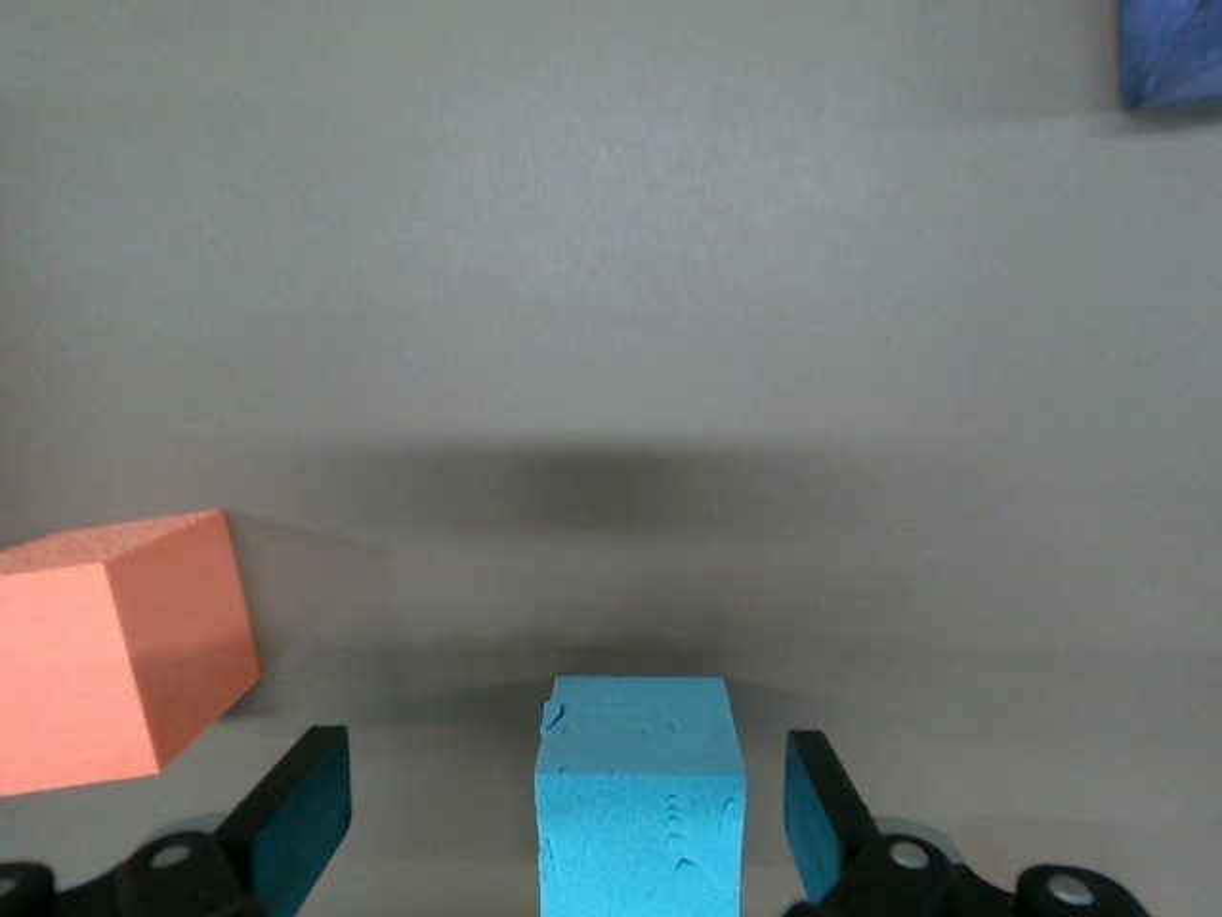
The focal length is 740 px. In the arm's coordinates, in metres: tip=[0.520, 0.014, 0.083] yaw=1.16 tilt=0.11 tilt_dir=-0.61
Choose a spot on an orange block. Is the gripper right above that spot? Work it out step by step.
Orange block: pixel (125, 621)
Where the gripper would land: (592, 594)
Offset right in the picture ≈ -0.123 m
Offset up in the picture ≈ 0.016 m, after correcting for the viewing angle (in raw pixels, the point is below the landing spot)
Picture right, in the arm's axes = (cos(yaw), sin(yaw)) = (cos(1.16), sin(1.16)) = (0.399, 0.917)
Picture up, in the arm's axes = (-sin(yaw), cos(yaw)) = (-0.917, 0.399)
Move = offset right × picture right + offset up × picture up = -0.123 × (0.399, 0.917) + 0.016 × (-0.917, 0.399) = (-0.064, -0.106) m
New position = tip + move = (0.520, 0.014) + (-0.064, -0.106) = (0.456, -0.092) m
Length of the move = √((-0.064)² + (-0.106)²) = 0.124 m
Lined up (within 0.02 m)? 0.124 ≥ 0.02, so no
